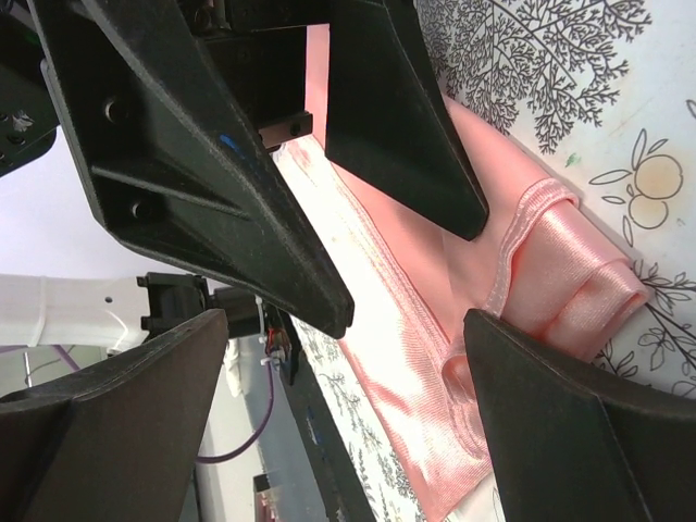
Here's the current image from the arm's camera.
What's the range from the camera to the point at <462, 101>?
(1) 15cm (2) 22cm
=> 1
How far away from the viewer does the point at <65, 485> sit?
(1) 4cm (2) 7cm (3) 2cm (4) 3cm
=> 2
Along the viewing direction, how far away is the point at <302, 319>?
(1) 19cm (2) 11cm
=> 2
